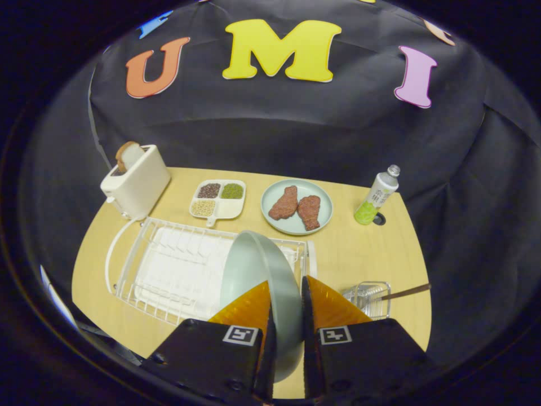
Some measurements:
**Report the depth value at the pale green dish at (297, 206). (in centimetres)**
Looks like 51.2 centimetres.

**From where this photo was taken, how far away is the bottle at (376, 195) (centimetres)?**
38.8 centimetres.

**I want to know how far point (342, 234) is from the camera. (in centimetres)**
It's 46.1 centimetres away.

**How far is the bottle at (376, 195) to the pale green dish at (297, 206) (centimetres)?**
Just about 22.2 centimetres.

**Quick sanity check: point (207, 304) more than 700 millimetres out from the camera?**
no

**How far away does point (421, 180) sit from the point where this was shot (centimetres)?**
Maybe 63.4 centimetres.

